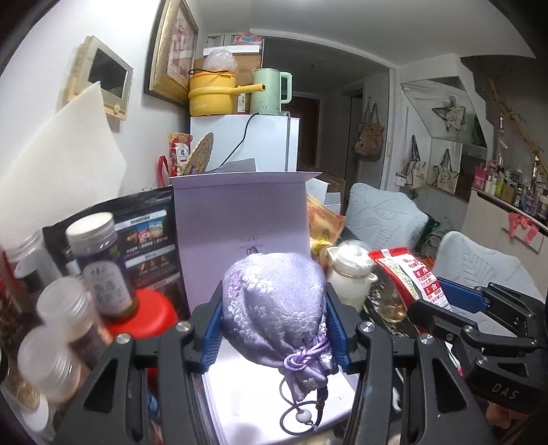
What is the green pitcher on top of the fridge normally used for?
It is normally used for holding and pouring drinks.

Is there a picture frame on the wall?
Yes, a gold picture frame hangs on the wall.

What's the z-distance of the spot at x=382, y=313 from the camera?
Roughly 16.0 inches from the viewpoint.

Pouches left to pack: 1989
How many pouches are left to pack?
There are 1989 pouches left to pack.

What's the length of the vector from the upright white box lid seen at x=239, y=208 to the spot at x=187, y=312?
That's roughly 7.8 inches.

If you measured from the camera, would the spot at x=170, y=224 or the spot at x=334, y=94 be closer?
The spot at x=170, y=224.

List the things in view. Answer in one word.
Jars

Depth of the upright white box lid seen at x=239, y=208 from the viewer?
Around 12.9 inches.

